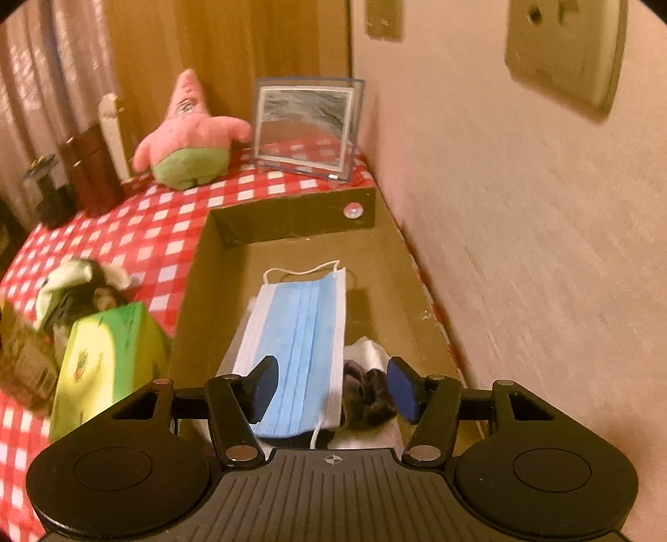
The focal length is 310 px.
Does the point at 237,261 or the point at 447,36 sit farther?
the point at 237,261

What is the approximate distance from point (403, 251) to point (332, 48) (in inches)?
19.52

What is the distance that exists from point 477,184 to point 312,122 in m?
0.348

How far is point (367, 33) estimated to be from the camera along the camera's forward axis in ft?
1.235

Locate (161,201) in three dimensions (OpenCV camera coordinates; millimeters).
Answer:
(-325, -167, 512)

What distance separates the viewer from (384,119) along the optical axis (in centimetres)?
41.1

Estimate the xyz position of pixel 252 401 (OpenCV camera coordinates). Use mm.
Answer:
(-27, 37, 97)

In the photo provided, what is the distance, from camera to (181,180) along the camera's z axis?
1.674 ft

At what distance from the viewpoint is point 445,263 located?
0.987 ft

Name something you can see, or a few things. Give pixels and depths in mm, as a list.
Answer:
- brown cardboard box (292, 217): 383 mm
- dark scrunchie (367, 396): 210 mm
- blue face mask (298, 342): 256 mm

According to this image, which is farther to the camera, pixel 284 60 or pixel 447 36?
pixel 284 60

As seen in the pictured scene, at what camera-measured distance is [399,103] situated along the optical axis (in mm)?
343

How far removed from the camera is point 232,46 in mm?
457

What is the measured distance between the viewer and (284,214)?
1.243 feet

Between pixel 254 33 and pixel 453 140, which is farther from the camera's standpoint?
pixel 254 33

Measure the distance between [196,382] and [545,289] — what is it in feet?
0.895

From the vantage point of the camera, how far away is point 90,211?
0.503 metres

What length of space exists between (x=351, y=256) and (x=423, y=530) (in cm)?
35.0
